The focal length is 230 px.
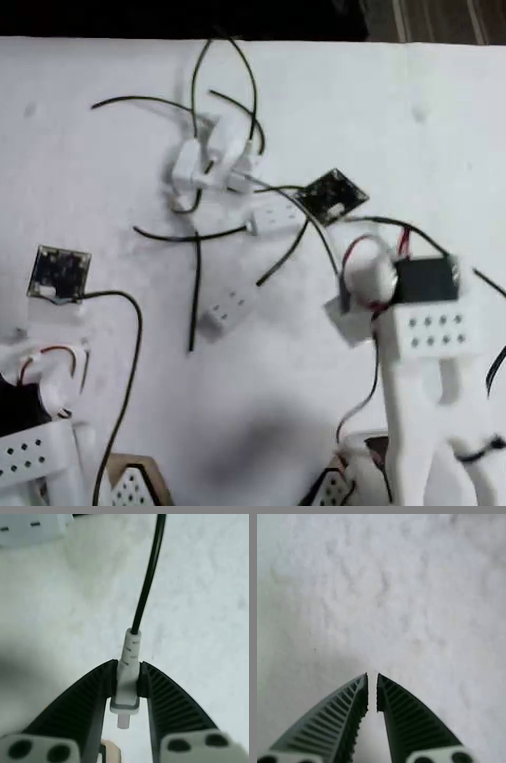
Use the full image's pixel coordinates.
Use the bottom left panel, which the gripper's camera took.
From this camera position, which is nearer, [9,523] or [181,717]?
[181,717]

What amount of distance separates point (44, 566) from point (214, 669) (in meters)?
0.17

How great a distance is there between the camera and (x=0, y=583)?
0.20m

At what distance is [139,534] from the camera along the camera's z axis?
0.614ft

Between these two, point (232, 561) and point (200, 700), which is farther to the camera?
point (200, 700)

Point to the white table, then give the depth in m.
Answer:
[239,617], 0.206 m

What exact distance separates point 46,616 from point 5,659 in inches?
2.13

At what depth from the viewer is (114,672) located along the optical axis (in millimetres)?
130

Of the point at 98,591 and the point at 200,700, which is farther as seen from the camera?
the point at 200,700

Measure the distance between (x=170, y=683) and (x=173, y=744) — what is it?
41 millimetres

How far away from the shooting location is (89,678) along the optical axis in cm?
11.9

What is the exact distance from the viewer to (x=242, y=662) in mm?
218

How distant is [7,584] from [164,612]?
13.1 centimetres

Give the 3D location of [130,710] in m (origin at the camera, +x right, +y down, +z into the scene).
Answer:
(0.003, 0.040, 0.131)

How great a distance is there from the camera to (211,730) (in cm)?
8.3

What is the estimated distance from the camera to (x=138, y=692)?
0.412 feet

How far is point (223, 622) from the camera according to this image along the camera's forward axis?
8.16 inches

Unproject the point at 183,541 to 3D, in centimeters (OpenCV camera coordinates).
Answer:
(4.8, -7.9, 18.9)
